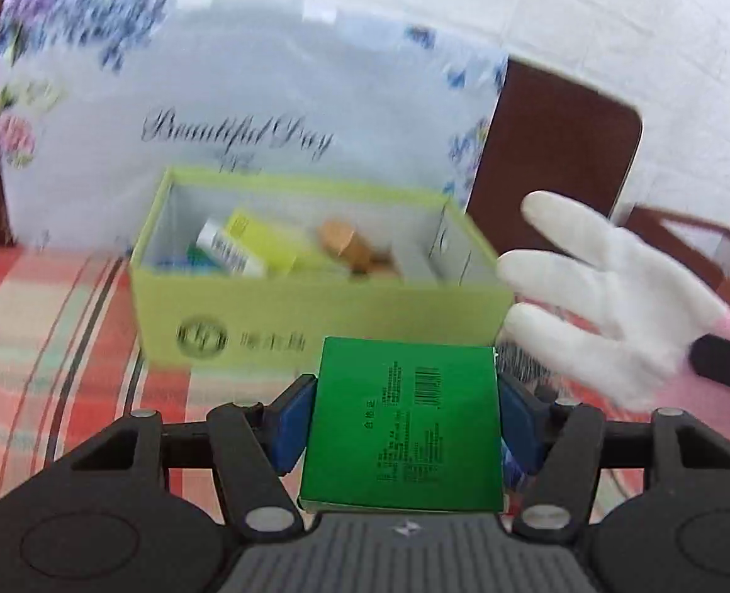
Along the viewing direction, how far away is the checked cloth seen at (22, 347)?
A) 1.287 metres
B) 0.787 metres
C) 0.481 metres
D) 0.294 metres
D
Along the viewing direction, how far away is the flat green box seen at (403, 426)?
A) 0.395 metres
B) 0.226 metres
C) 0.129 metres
C
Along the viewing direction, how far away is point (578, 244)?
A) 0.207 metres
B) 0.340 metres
A
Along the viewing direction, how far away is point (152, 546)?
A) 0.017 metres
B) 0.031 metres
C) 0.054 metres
C
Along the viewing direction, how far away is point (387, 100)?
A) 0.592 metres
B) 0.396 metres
B
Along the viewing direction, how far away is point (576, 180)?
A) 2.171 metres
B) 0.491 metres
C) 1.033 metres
B
